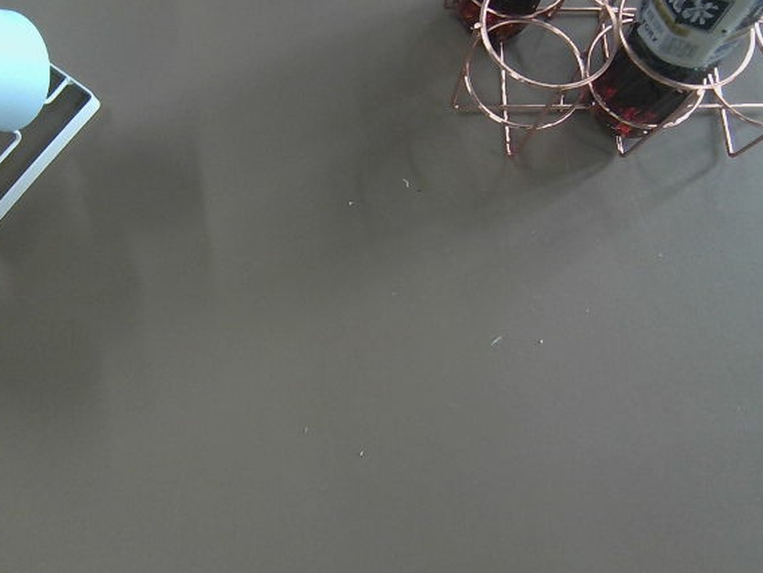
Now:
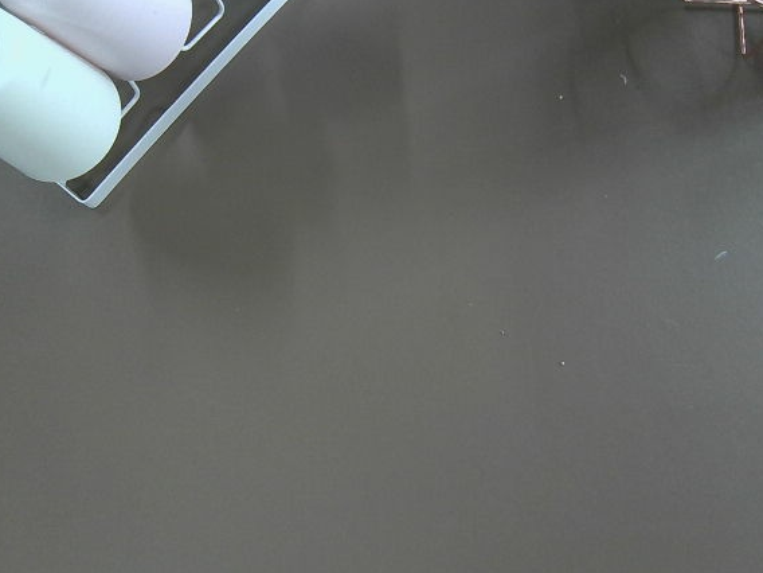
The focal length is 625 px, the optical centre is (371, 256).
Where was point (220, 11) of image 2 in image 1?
[17, 138]
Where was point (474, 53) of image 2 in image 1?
[270, 164]
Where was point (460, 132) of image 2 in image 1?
[259, 241]
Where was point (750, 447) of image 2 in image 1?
[526, 515]
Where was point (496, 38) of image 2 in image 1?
[290, 149]
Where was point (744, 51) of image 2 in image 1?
[510, 152]
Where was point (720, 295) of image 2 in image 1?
[496, 377]
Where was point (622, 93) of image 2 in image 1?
[405, 196]
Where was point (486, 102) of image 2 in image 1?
[283, 211]
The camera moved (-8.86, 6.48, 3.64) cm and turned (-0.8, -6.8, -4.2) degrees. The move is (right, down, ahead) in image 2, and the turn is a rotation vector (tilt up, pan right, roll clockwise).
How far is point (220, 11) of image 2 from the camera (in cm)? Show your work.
Same point in image 1: (17, 138)
Lens distortion: small
Corrected for the turn = (17, 138) rotated by (0.8, 6.8, 4.2) degrees = (117, 114)
Shift in x = 117 - 220 = -103 px
Pixels from centre = 117 - 371 = -254 px
Depth = (focal length * move right - pixels from centre * move ahead) / shift = (625 * (-8.86) - (-254) * 3.64) / (-103) = (-5537.5 - (-924.56)) / (-103) = -4612.94 / (-103) = 44.8 cm
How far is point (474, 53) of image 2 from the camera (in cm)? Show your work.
Same point in image 1: (270, 164)
Lens distortion: small
Corrected for the turn = (270, 164) rotated by (0.8, 6.8, 4.2) degrees = (352, 152)
Shift in x = 352 - 474 = -122 px
Pixels from centre = 352 - 371 = -19 px
Depth = (focal length * move right - pixels from centre * move ahead) / shift = (625 * (-8.86) - (-19) * 3.64) / (-122) = (-5537.5 - (-69.16)) / (-122) = -5468.34 / (-122) = 44.8 cm
